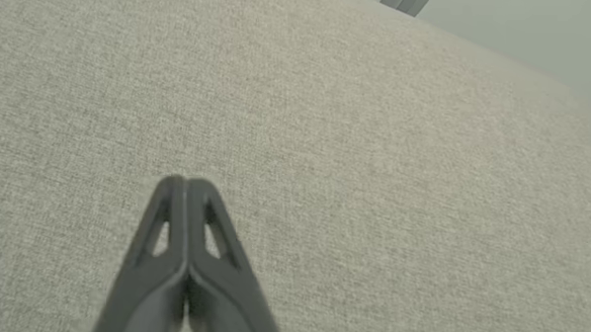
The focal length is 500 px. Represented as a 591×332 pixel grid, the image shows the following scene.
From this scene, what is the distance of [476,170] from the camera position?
31.9 centimetres

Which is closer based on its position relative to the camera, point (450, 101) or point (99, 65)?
point (99, 65)

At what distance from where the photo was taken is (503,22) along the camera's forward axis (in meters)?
0.823

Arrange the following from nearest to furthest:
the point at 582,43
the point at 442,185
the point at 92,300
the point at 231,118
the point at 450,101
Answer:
the point at 92,300 → the point at 231,118 → the point at 442,185 → the point at 450,101 → the point at 582,43

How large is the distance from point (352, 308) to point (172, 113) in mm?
114

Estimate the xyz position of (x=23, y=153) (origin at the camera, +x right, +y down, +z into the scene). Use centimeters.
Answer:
(-10.2, -0.5, 17.0)

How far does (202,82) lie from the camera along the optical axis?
24.6 cm

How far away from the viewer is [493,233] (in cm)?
28.6

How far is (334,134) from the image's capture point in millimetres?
273

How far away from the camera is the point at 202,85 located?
245mm

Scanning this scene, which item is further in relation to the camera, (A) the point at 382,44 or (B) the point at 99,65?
(A) the point at 382,44

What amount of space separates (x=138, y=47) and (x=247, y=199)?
0.098m

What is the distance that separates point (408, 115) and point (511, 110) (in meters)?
0.119

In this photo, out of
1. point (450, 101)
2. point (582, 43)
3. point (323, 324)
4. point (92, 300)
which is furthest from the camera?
point (582, 43)

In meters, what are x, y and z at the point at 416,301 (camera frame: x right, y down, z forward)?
(0.050, 0.058, 0.230)

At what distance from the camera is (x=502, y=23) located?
82.5 centimetres

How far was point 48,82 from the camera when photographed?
0.197 m

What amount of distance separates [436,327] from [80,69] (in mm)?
192

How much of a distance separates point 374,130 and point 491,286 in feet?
0.318

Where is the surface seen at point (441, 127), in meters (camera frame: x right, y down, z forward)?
(0.086, -0.024, 0.333)

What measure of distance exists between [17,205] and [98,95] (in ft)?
0.224

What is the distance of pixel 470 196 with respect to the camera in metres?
0.297

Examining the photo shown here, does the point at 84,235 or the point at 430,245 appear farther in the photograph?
the point at 430,245
